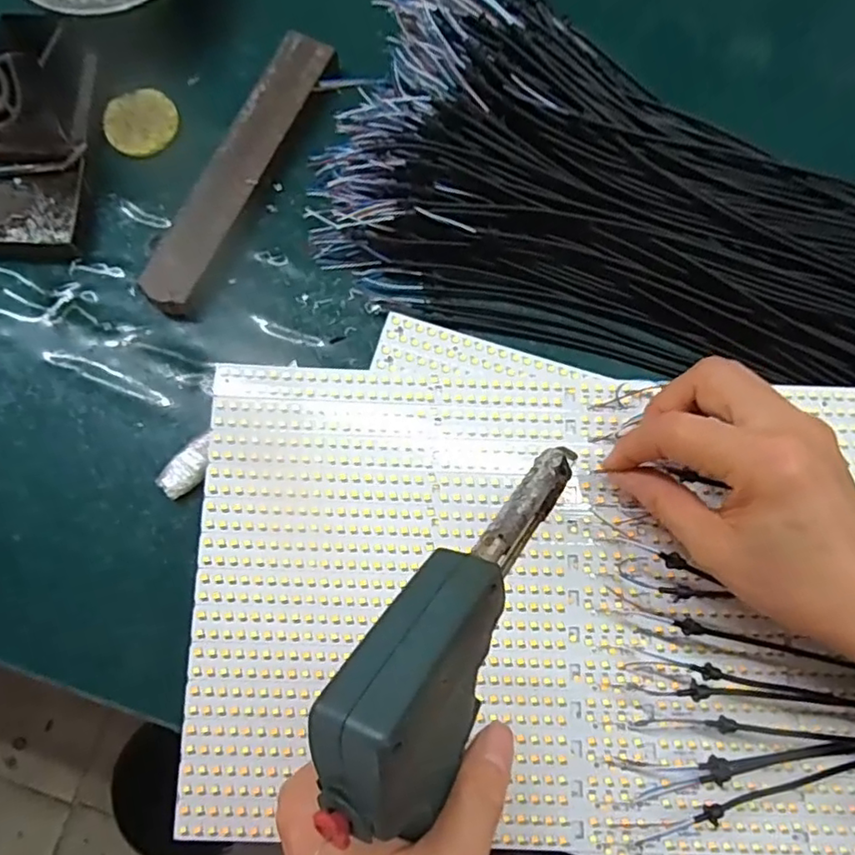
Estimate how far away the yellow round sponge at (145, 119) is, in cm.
39.4
